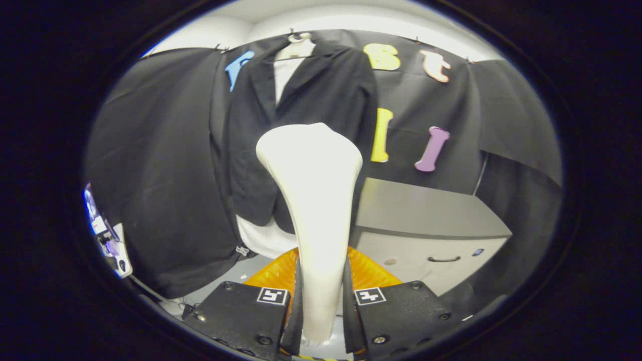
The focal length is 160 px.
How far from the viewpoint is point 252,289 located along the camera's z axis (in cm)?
6.1

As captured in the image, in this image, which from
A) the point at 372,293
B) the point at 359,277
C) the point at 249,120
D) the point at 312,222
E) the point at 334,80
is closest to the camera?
the point at 372,293

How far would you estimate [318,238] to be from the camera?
112mm

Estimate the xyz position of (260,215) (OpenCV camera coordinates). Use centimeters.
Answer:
(-11.7, 6.6, 27.0)

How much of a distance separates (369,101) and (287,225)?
257 millimetres

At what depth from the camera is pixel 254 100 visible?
229 millimetres

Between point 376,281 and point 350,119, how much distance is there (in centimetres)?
21.2

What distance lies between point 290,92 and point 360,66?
0.12 metres

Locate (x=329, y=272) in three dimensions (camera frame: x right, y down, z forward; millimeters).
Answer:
(3, 72, 98)

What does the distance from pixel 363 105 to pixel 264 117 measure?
156 mm

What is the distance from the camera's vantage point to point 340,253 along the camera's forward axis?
0.11 meters

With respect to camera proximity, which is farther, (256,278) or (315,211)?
(315,211)

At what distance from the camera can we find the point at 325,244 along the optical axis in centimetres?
11.0

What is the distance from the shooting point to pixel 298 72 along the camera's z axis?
0.19 meters

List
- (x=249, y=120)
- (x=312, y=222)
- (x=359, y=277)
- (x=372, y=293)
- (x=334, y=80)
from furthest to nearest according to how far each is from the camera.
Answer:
(x=249, y=120) > (x=334, y=80) > (x=312, y=222) > (x=359, y=277) > (x=372, y=293)

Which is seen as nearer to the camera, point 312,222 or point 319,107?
point 312,222

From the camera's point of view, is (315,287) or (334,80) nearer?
(315,287)

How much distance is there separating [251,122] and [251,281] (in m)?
0.27

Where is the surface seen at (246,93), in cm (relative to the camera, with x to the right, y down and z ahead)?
(-14.9, -19.4, 22.8)

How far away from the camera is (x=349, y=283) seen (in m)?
0.08

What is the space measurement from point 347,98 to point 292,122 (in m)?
0.09

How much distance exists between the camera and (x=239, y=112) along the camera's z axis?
23.9cm

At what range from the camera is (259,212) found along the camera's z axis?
0.27 m
